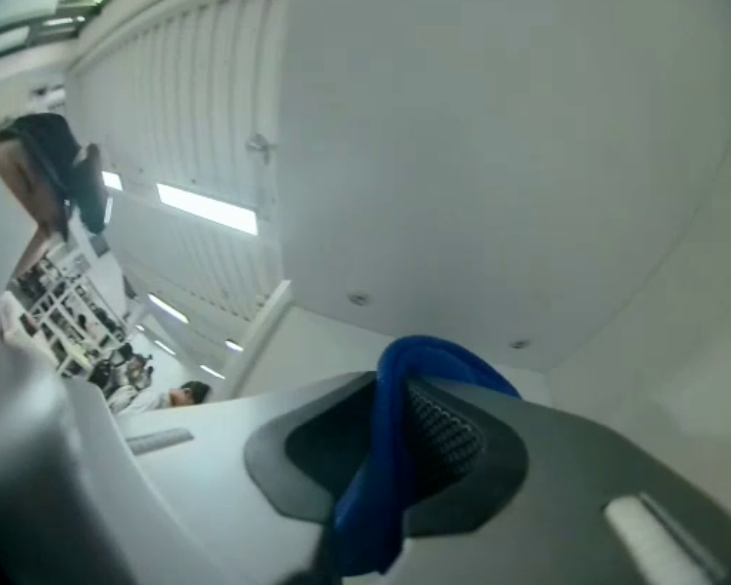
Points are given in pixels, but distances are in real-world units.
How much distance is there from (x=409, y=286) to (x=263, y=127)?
177.6cm

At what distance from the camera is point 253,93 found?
107.1 cm

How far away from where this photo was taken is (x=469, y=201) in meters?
0.085

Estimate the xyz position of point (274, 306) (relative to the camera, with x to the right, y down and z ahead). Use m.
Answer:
(-0.074, 0.012, 0.174)

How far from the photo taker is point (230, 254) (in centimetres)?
221.5

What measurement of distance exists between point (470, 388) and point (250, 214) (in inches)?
65.90

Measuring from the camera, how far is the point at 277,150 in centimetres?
9.1

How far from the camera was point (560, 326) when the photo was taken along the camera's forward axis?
4.67 inches

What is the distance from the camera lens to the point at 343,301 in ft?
0.516

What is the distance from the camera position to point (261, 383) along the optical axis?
0.448 ft

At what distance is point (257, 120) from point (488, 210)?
5.971ft

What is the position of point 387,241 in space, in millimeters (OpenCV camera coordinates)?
(12, -27, 112)

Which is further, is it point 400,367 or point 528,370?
point 528,370

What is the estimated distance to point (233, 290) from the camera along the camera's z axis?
2697mm

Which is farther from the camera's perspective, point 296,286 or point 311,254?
point 296,286

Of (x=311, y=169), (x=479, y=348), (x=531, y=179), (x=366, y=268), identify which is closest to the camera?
(x=531, y=179)

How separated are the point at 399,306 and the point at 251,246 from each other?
2.250 meters
